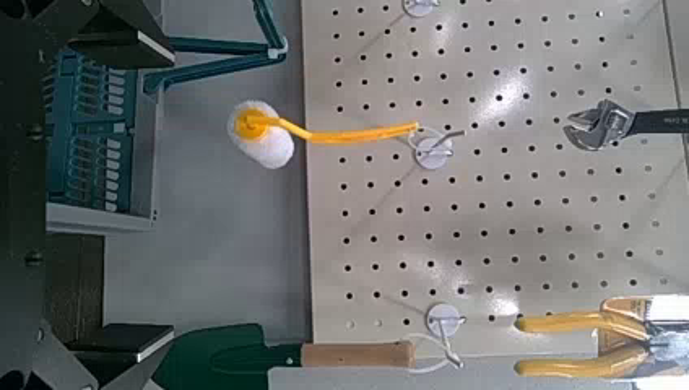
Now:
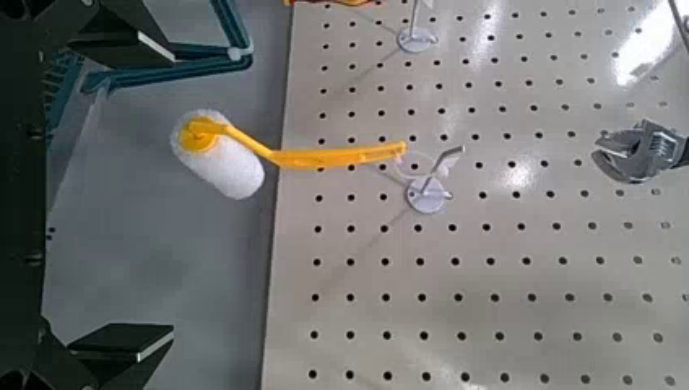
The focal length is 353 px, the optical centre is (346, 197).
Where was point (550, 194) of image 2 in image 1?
[531, 148]
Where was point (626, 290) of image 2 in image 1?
[582, 222]
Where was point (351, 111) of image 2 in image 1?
[364, 79]
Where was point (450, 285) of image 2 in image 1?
[451, 225]
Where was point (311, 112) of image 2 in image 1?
[328, 82]
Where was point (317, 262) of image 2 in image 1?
[345, 213]
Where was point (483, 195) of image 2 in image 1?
[477, 152]
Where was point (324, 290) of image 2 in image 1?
[352, 234]
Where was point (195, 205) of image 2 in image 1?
[234, 168]
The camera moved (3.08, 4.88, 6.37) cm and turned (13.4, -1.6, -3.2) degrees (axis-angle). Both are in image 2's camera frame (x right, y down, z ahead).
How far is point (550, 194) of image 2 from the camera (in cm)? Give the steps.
In image 1: (531, 148)
Lens distortion: small
Without the rotation = (531, 148) rotated by (-13.4, 1.6, 3.2) degrees = (544, 242)
Disparity in y = 242 − 194 = 48 px
Pixels from centre = 242 − 197 = 45 px
Depth = (focal length × move down − pixels from centre × move ahead) ÷ disparity = (353 × 4.88 − 45 × 6.37) ÷ 48 = (1722.64 − 286.65) ÷ 48 = 1435.99 ÷ 48 = 29.9 cm
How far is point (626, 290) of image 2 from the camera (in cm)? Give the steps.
In image 1: (582, 222)
Lens distortion: small
Without the rotation = (582, 222) rotated by (-13.4, 1.6, 3.2) degrees = (605, 324)
Disparity in y = 324 − 290 = 34 px
Pixels from centre = 324 − 197 = 127 px
Depth = (focal length × move down − pixels from centre × move ahead) ÷ disparity = (353 × 4.88 − 127 × 6.37) ÷ 34 = (1722.64 − 808.99) ÷ 34 = 913.65 ÷ 34 = 26.9 cm
